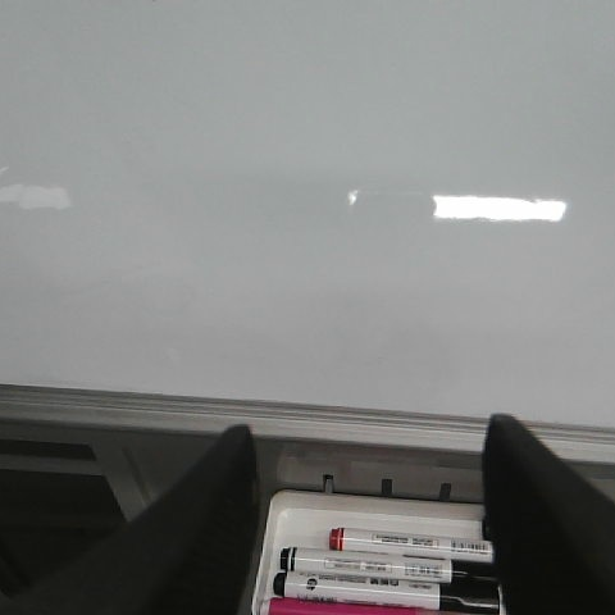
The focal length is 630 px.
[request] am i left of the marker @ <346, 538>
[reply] No
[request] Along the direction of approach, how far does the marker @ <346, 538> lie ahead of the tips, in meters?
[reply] 0.237 meters
